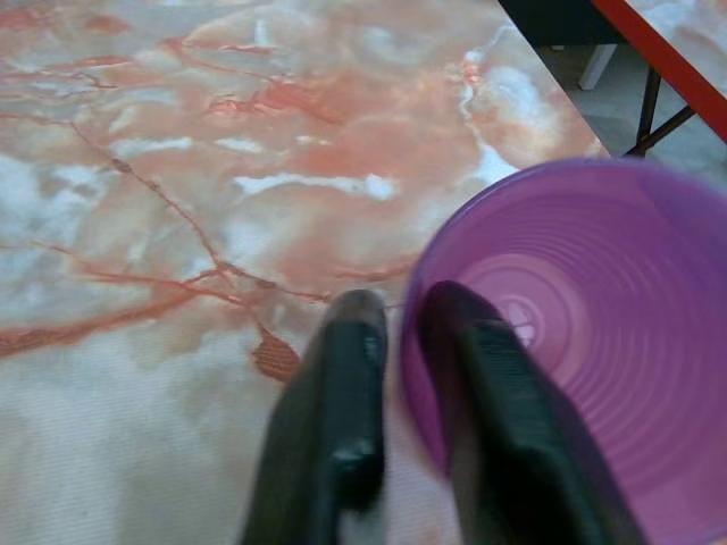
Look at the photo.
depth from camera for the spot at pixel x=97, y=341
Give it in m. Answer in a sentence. The z-distance from the camera to the spot at pixel x=97, y=341 is 0.164 m.
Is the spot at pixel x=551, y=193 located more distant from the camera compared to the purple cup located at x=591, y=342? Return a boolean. False
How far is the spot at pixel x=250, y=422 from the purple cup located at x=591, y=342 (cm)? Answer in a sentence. The distance from the spot at pixel x=250, y=422 to the purple cup located at x=591, y=342 is 11.1 cm.
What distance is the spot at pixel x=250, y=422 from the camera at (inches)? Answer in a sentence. The range from the camera to the spot at pixel x=250, y=422 is 6.0 in.
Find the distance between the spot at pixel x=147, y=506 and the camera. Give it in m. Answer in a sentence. Along the camera's viewing axis, the spot at pixel x=147, y=506 is 0.136 m out.
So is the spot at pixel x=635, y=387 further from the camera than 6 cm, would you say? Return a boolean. True
